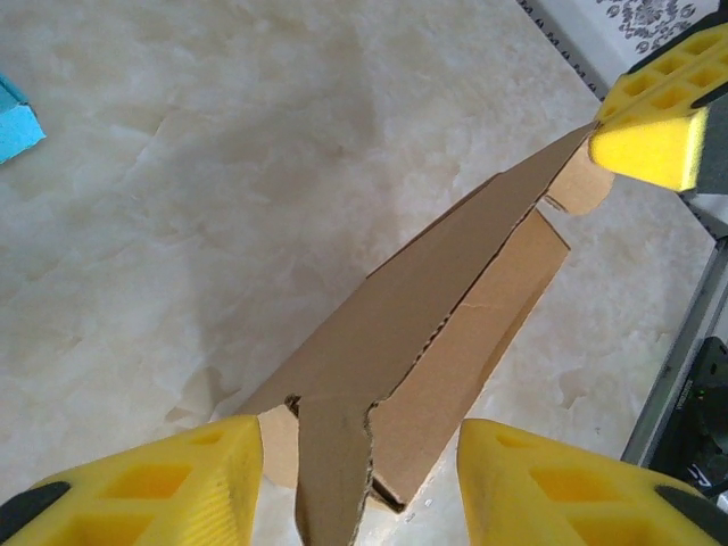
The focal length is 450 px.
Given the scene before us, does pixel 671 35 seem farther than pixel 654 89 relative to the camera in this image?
Yes

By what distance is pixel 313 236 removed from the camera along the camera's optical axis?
13.20 inches

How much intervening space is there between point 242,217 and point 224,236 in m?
0.020

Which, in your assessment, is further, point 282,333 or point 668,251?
point 668,251

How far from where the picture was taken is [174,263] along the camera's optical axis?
0.943 ft

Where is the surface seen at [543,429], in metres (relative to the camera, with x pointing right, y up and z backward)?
(0.152, -0.124, -0.362)

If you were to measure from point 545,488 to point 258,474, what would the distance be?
2.20 inches

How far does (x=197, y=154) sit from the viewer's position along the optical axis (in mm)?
318

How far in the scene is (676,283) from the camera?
506mm

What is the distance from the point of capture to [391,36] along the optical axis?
0.446 m

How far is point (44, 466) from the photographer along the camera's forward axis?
227 millimetres

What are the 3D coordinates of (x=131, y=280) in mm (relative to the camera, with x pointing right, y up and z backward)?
(-138, -2, -274)

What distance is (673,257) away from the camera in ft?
1.712

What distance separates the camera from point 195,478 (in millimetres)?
66

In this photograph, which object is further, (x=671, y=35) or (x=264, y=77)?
(x=671, y=35)

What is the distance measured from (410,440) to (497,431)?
6.9 centimetres

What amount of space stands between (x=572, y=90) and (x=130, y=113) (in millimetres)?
504
